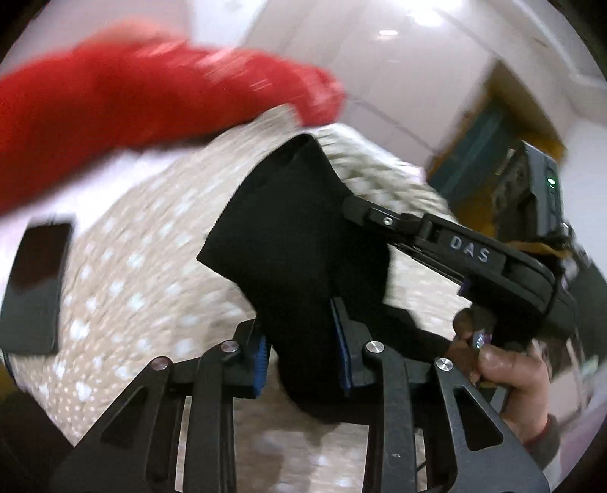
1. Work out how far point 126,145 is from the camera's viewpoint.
26.9 centimetres
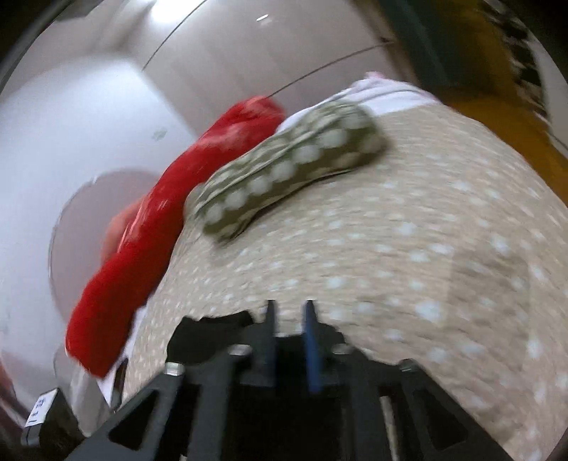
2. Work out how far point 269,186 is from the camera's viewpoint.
37.6 centimetres
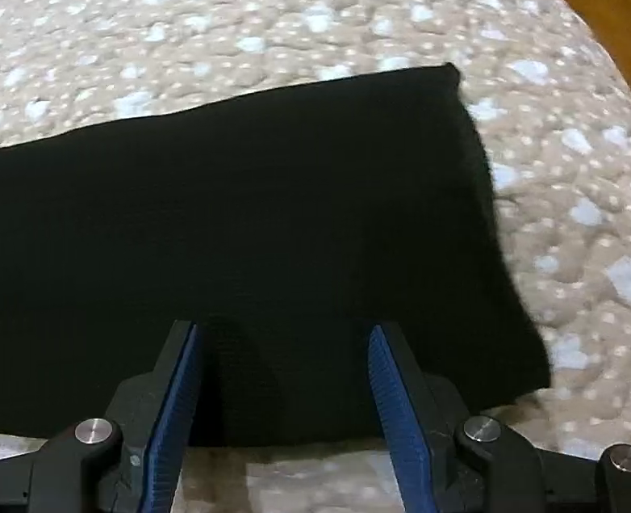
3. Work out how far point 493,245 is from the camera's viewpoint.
14.5 centimetres
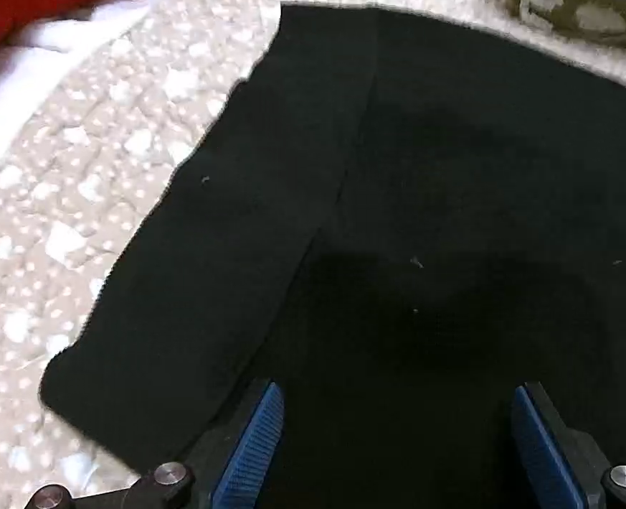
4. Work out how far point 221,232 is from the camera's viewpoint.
15.0 centimetres
